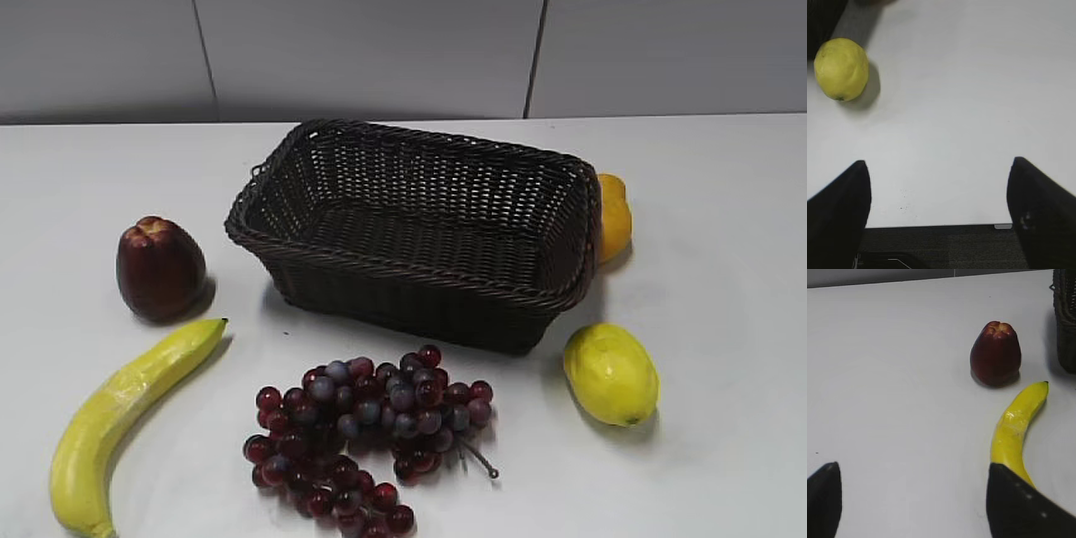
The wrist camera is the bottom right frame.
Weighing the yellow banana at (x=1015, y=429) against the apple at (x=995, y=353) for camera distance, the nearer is the yellow banana.
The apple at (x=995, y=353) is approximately 68 millimetres in width.
